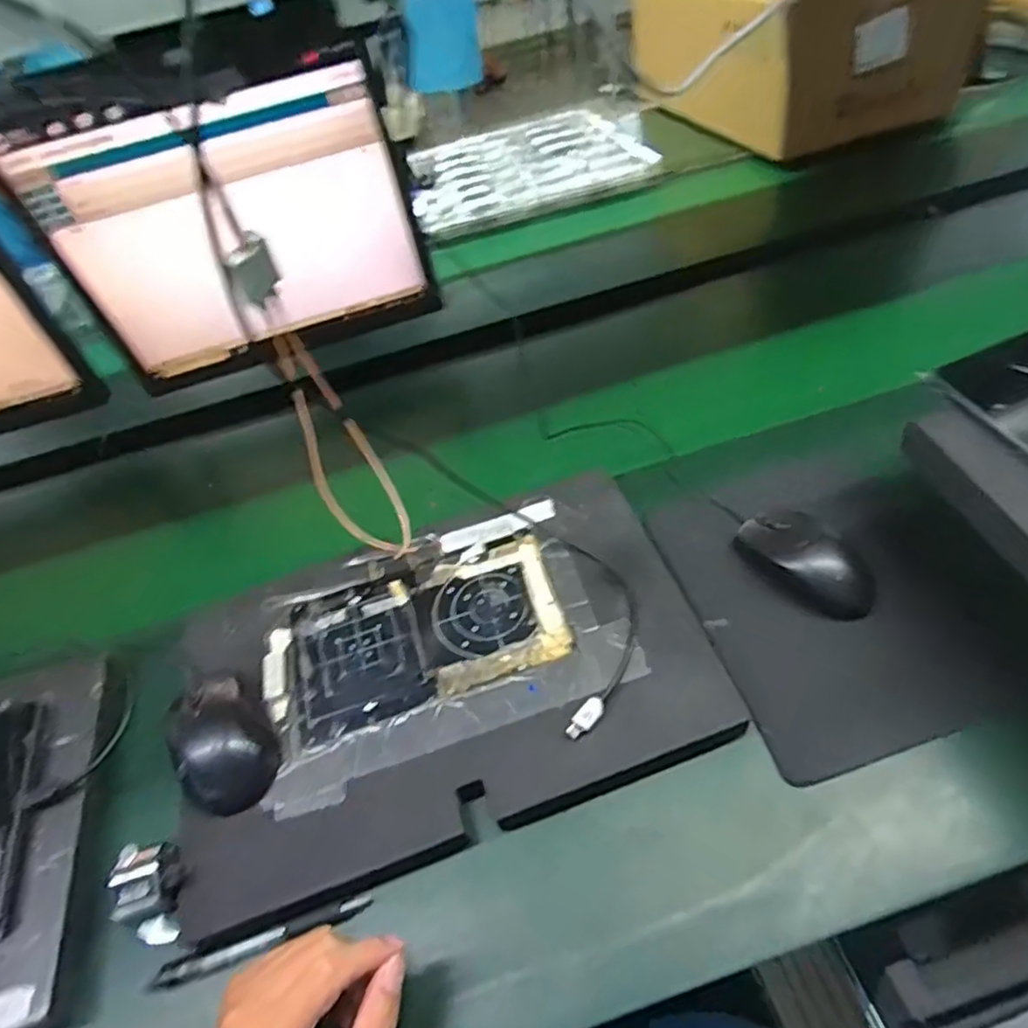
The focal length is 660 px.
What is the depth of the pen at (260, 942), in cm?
41.8
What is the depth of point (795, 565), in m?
0.54
